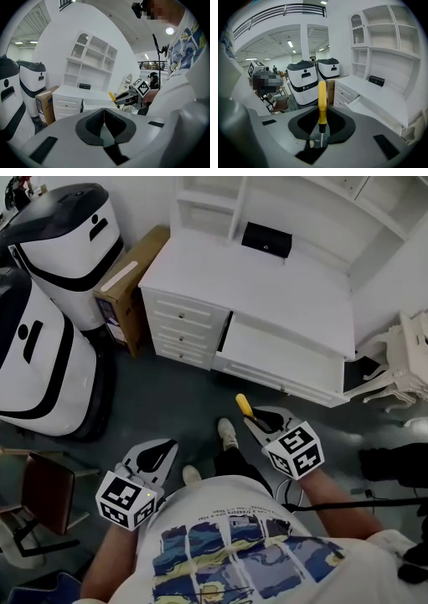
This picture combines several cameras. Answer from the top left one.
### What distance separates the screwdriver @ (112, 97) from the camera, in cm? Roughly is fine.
25 centimeters

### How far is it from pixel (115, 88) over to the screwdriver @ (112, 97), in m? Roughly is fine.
1.41 meters

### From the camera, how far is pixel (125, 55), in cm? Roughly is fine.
152 centimeters

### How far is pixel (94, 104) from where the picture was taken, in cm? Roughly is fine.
74 centimeters

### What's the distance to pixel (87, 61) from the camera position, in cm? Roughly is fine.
105 centimeters

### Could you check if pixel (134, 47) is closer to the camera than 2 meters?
No

